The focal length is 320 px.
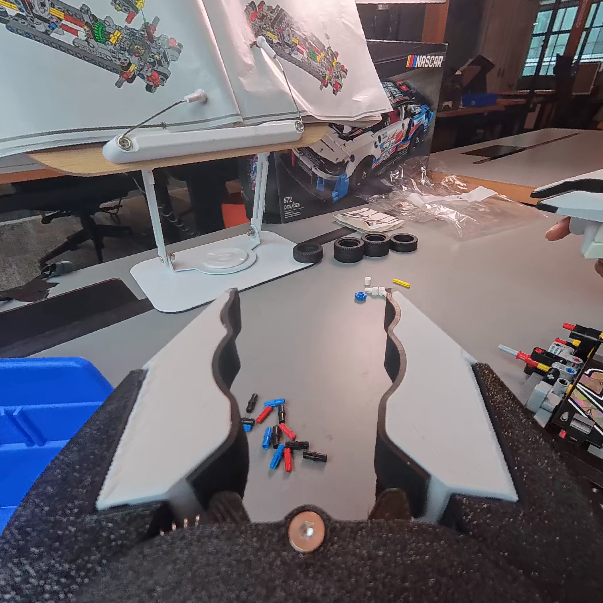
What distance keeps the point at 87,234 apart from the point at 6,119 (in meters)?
2.232

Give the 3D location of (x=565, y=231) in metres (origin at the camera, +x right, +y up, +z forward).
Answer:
(0.264, 0.069, 0.309)

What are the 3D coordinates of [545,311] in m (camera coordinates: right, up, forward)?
(0.265, -0.012, 0.330)

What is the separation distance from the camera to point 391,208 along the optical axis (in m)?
0.604

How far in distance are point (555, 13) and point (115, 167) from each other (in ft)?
20.382

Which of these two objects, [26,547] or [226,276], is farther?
[226,276]

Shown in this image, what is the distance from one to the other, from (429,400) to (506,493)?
25mm

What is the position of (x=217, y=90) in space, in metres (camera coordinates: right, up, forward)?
(-0.080, 0.205, 0.340)

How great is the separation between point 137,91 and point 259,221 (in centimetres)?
21.2

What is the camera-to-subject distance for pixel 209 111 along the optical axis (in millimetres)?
340

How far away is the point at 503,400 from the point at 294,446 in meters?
0.163

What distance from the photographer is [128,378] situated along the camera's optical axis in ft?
0.292

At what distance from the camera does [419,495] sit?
6.4 cm

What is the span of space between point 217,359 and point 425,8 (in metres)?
0.778

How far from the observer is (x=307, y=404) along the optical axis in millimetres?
246

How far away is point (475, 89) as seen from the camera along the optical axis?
3233 mm

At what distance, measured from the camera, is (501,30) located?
4313 millimetres

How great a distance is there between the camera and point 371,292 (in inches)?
14.90

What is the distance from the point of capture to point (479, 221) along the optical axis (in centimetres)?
53.4
